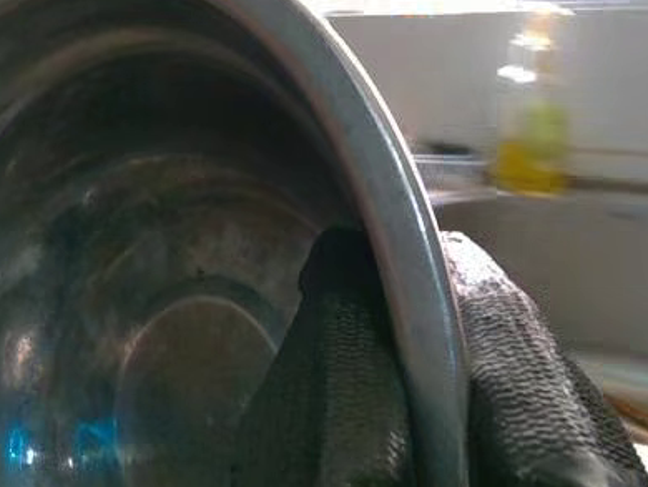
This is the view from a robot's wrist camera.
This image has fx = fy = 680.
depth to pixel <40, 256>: 15.6cm.
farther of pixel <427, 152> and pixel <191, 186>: Pixel <427, 152>.
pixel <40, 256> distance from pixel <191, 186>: 4.3cm.
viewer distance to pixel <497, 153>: 74.4cm.
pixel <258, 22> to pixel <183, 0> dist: 2.3cm.
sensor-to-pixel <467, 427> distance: 6.4cm.
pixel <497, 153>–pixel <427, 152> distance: 10.1cm.
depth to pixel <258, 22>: 7.7cm.
